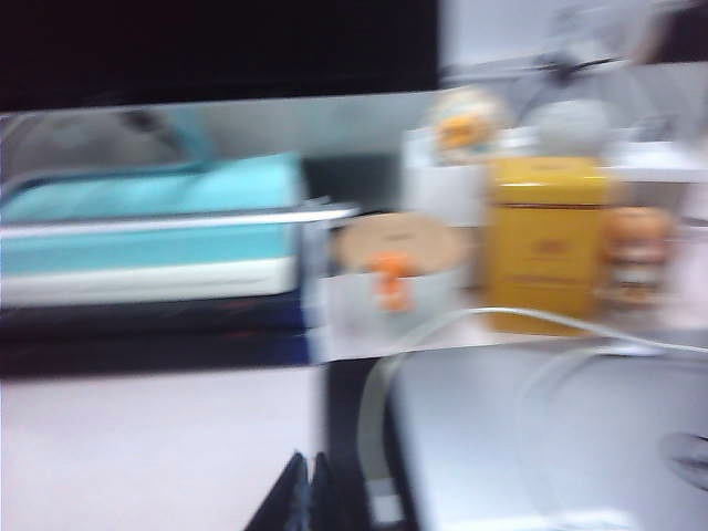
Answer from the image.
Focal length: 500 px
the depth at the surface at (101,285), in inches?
15.1 in

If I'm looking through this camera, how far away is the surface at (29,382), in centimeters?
38.2 cm

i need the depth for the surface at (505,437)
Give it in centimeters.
29.6 cm

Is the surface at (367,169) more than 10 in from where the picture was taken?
Yes

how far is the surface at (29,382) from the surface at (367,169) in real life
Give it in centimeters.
40.5 cm

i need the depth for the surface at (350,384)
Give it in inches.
14.4 in

